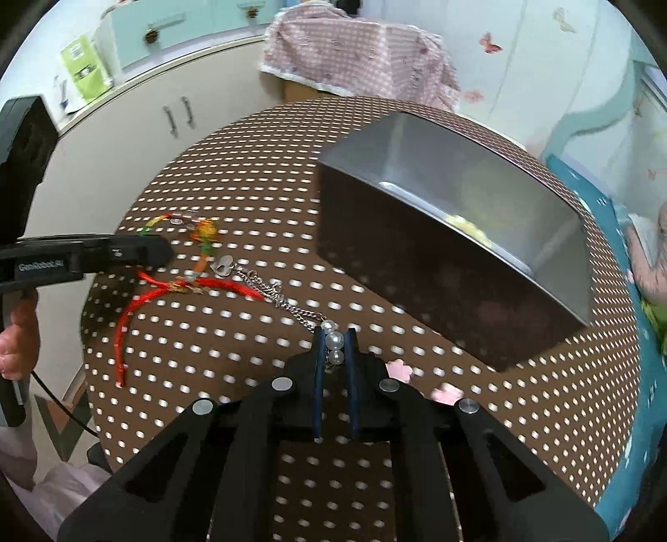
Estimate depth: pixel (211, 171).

209 mm.

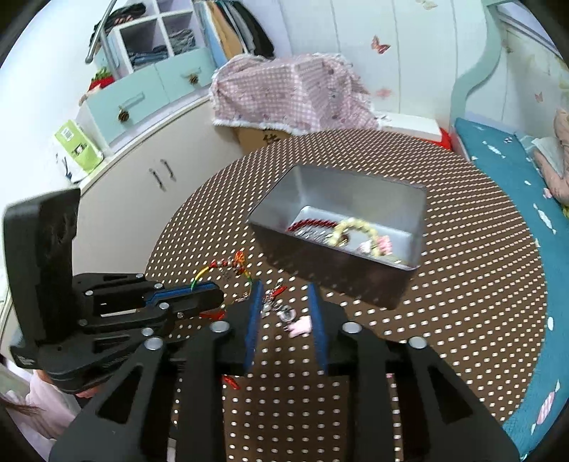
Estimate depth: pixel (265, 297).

208 mm.

